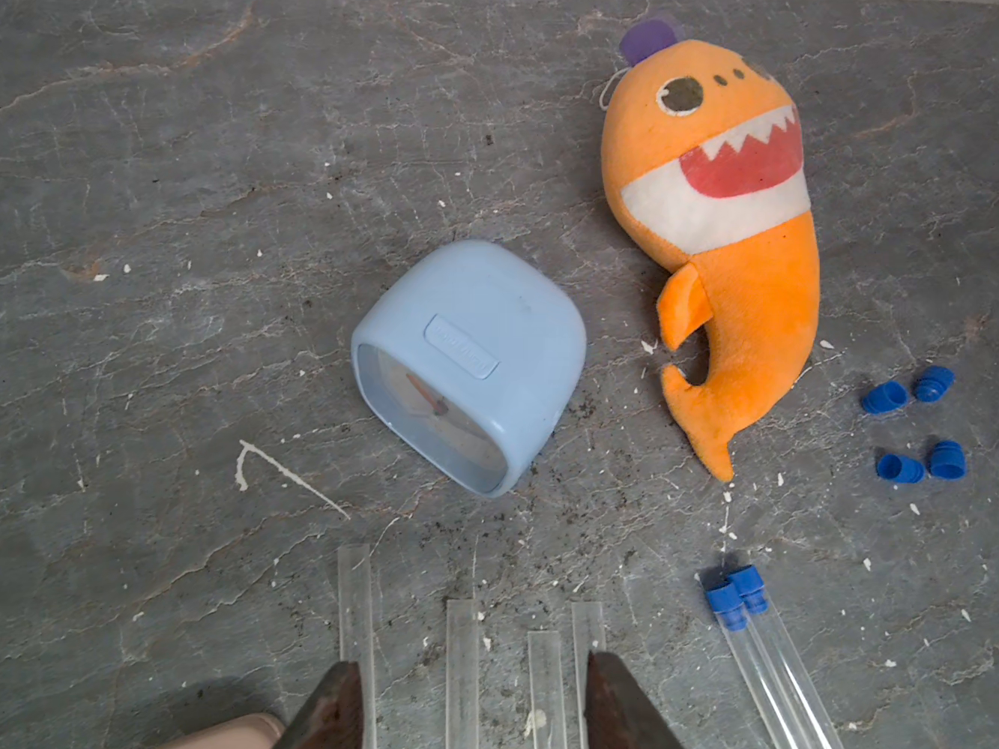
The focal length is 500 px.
Input: Which is closest to the pincers, the tube at pixel (462, 634) or the blue stopper at pixel (897, 468)? Reply in plain English.
Output: Among the tube at pixel (462, 634) and the blue stopper at pixel (897, 468), the end effector's fingertips are closer to the tube.
